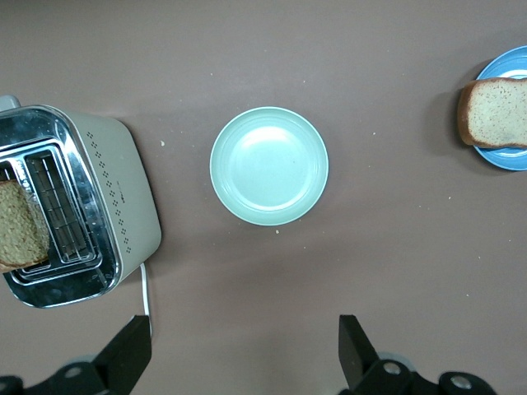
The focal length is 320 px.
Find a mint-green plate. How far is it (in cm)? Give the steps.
Pixel: (269, 165)
Endpoints: (210, 166), (328, 166)
Size in the image = 328 - 210 = 118 px
Actual size ~ 19.7 cm
Depth = focal length * actual size / size in the image = 320 * 19.7 / 118 = 53.4 cm
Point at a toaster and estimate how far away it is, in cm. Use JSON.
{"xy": [124, 189], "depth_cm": 45.4}
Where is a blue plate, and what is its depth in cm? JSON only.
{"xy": [504, 157], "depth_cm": 53.4}
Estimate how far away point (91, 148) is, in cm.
39.7
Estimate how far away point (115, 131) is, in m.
0.480
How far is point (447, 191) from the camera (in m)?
0.559
